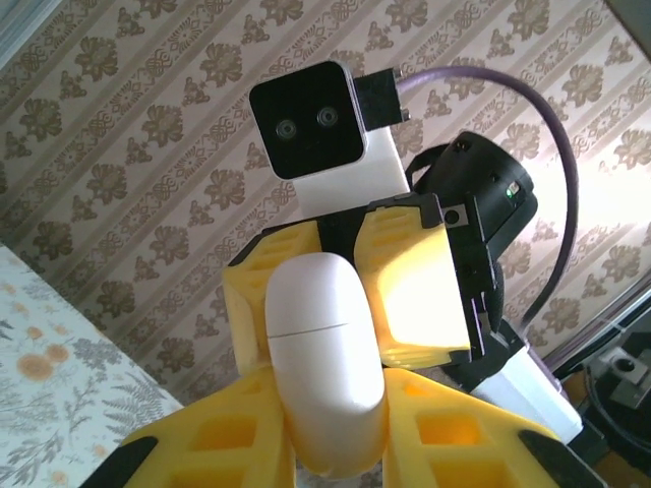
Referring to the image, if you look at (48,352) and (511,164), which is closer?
(511,164)

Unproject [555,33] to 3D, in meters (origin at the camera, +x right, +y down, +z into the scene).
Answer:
(0.361, -0.337, 0.624)

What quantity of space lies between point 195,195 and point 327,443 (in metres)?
0.632

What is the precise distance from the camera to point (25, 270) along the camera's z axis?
1.926 ft

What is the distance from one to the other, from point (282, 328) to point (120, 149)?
67.7 cm

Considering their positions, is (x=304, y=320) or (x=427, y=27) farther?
(x=427, y=27)

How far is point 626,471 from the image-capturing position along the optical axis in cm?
43.1

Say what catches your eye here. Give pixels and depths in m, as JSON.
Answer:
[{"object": "charging case", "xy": [323, 356], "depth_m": 0.069}]

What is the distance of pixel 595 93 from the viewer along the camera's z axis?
2.107 ft

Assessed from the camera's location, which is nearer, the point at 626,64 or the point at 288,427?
the point at 288,427

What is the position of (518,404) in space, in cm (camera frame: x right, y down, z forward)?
(16.5, 13.9, 34.2)

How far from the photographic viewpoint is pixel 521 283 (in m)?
0.687

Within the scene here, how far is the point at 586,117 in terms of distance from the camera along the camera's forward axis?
648 millimetres

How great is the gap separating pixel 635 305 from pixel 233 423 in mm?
825

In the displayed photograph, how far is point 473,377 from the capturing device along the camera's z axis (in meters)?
0.274

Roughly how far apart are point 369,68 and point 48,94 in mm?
513

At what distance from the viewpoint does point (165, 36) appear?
61.3 cm

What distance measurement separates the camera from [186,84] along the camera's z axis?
2.049 ft
